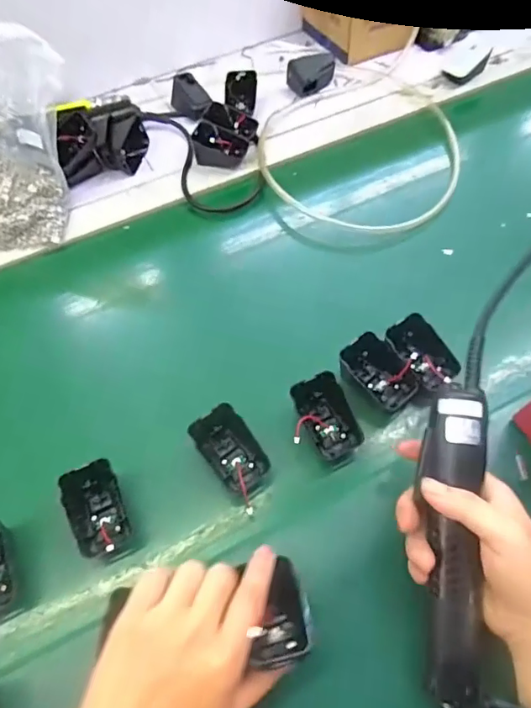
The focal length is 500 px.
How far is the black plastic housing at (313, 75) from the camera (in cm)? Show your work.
Edge pixels: (286, 75), (333, 75)
Actual size ~ 6.8 cm
Apparent size = 333 - 286 = 47 px
Distance from the camera = focal length * actual size / apparent size = 500 * 6.8 / 47 = 72.3 cm
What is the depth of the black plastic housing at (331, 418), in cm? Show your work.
Edge pixels: (301, 381), (340, 463)
Actual size ~ 7.9 cm
Apparent size = sqrt((340 - 301)**2 + (463 - 381)**2) = 91 px
Distance from the camera = focal length * actual size / apparent size = 500 * 7.9 / 91 = 43.4 cm
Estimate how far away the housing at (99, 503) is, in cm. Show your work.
Edge pixels: (81, 467), (114, 558)
Actual size ~ 7.8 cm
Apparent size = sqrt((114 - 81)**2 + (558 - 467)**2) = 97 px
Distance from the camera = focal length * actual size / apparent size = 500 * 7.8 / 97 = 40.2 cm
